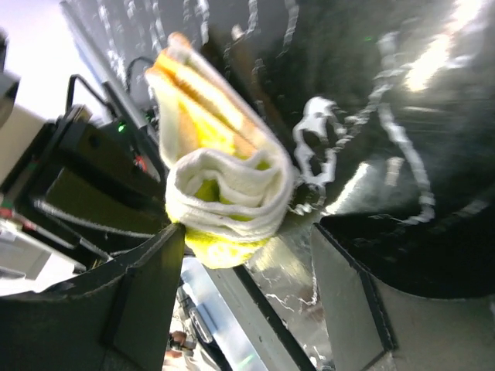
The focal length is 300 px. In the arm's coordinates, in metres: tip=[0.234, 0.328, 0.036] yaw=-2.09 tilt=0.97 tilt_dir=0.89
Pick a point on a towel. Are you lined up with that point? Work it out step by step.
Towel: pixel (230, 179)
Spot straight below the gripper: (291, 204)
Offset right in the image ~ -0.009 m
Offset up in the image ~ 0.026 m
Image right, in the arm's axes = (cos(yaw), sin(yaw)) = (cos(-2.09), sin(-2.09)) = (-0.496, -0.868)
Image up, in the arm's axes = (-sin(yaw), cos(yaw)) = (0.868, -0.496)
Move = offset right * image right + offset up * image up = -0.009 * (-0.496, -0.868) + 0.026 * (0.868, -0.496) = (0.027, -0.005) m
Goal = tip + move = (0.234, 0.328) + (0.027, -0.005) = (0.261, 0.323) m
Distance to move = sqrt(0.027**2 + (-0.005)**2) = 0.027 m
Lined up (within 0.02 m)? 0.027 >= 0.02, so no
